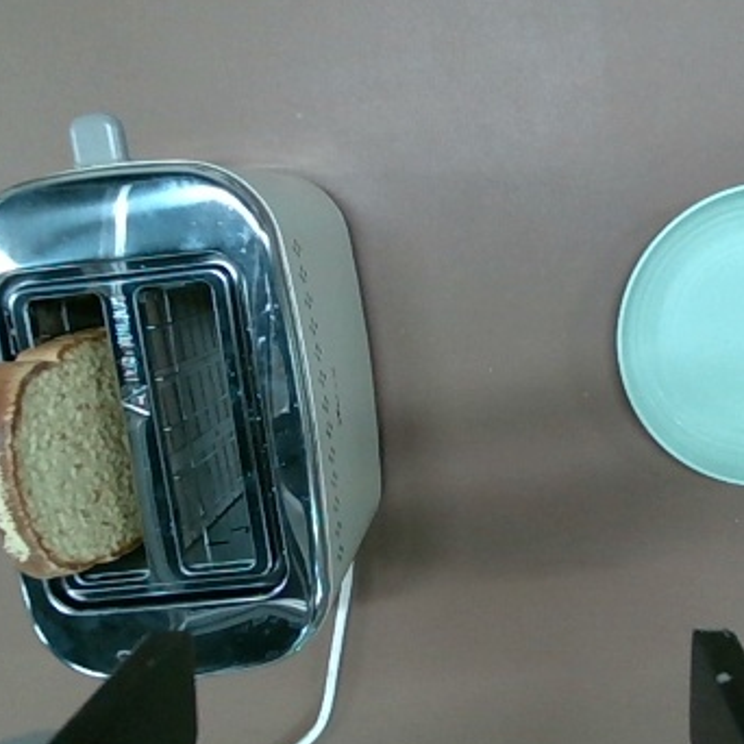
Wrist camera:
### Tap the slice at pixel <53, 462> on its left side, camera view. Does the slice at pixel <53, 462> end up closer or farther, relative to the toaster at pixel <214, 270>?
closer

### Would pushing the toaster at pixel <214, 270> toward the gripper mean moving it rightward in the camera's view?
yes

